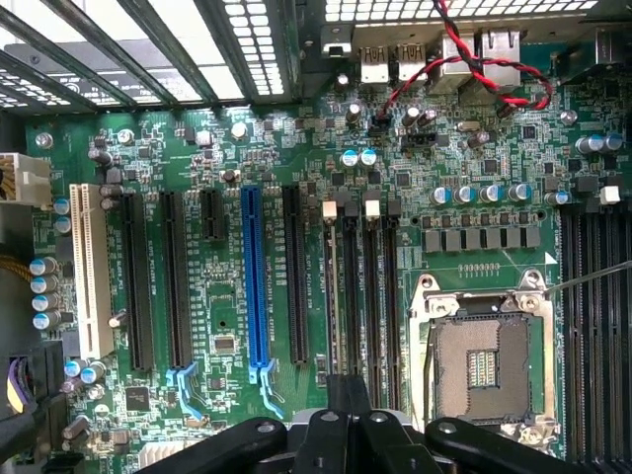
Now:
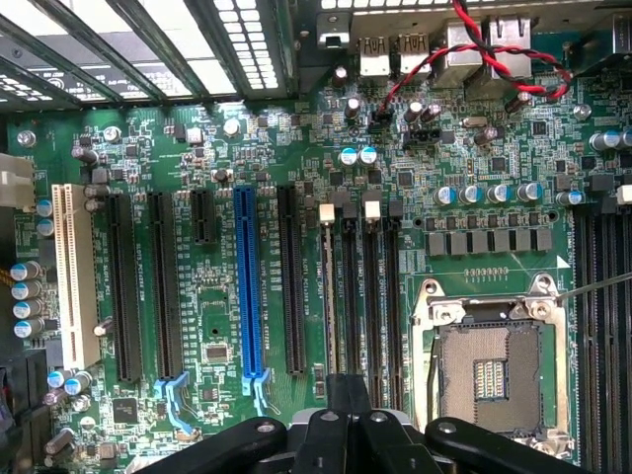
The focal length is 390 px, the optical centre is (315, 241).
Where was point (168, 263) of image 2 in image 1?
[178, 258]
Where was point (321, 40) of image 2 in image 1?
[324, 50]
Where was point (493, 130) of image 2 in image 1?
[485, 134]
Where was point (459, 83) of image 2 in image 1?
[454, 90]
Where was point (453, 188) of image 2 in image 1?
[448, 188]
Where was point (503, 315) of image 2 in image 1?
[494, 308]
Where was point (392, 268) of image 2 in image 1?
[390, 263]
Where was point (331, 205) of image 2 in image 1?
[333, 203]
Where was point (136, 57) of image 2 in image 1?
[150, 63]
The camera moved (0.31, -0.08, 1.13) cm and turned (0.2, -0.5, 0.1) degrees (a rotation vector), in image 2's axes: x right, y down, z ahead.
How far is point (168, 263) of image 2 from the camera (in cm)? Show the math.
Same point in image 1: (178, 258)
Lens distortion: small
Without the rotation = (178, 258) rotated by (-0.2, 0.5, -0.1) degrees = (182, 260)
Parallax in x = 182 - 168 = 14 px
Pixels from centre = 182 - 315 = -133 px
Depth = (focal length * move right - pixels from centre * move ahead) / parallax = (390 * 0.31 - (-133) * 1.13) / 14 = (120.9 - (-150.29)) / 14 = 271.19 / 14 = 19.4 cm
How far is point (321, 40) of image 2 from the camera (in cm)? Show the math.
Same point in image 1: (324, 50)
Lens distortion: small
Without the rotation = (324, 50) rotated by (-0.2, 0.5, -0.1) degrees = (327, 52)
Parallax in y = 52 - 40 = 12 px
Pixels from centre = 52 - 241 = -189 px
Depth = (focal length * move down - pixels from centre * move ahead) / parallax = (390 * (-0.08) - (-189) * 1.13) / 12 = (-31.2 - (-213.57)) / 12 = 182.37 / 12 = 15.2 cm
